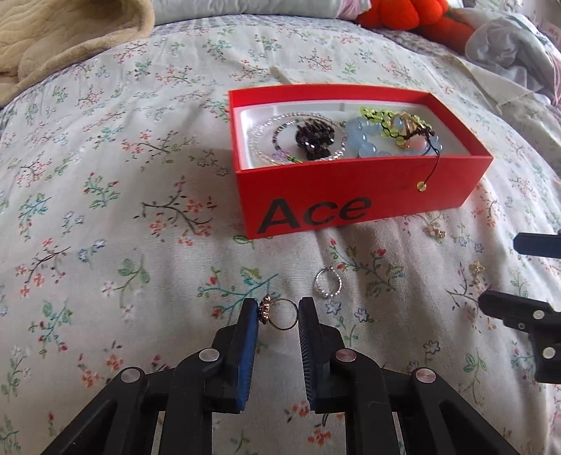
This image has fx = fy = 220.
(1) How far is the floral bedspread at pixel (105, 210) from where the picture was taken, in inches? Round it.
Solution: 6 in
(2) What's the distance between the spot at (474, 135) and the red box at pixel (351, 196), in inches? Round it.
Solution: 5 in
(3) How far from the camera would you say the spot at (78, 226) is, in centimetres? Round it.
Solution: 15 cm
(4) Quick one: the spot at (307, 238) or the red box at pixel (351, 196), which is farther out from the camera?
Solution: the spot at (307, 238)
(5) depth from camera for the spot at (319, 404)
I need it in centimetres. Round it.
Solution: 6 cm
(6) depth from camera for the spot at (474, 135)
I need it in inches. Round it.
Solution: 6 in
